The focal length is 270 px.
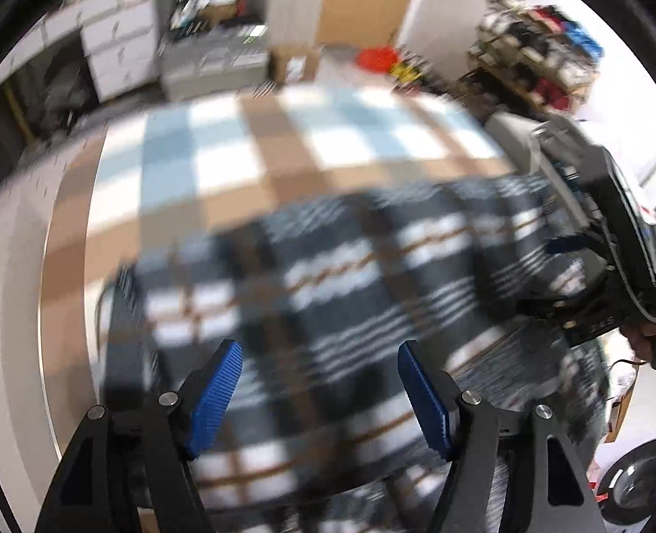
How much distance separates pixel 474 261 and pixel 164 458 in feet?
0.743

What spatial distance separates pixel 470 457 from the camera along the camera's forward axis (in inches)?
1.91

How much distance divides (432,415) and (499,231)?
0.656 ft

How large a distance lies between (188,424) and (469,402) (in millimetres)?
87

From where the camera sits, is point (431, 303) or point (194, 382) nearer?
point (194, 382)

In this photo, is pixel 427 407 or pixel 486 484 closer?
pixel 486 484

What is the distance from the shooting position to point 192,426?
62mm

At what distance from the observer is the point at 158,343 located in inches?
5.49

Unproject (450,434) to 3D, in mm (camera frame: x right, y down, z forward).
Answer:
(36, 48, 62)

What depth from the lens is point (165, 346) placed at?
14.0cm

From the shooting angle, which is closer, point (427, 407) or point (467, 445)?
point (467, 445)

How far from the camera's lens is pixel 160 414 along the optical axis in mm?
62

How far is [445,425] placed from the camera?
0.065 meters

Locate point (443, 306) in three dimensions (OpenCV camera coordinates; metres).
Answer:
(0.083, 0.028, 0.180)

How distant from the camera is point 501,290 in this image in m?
0.189

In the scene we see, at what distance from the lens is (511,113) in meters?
0.949
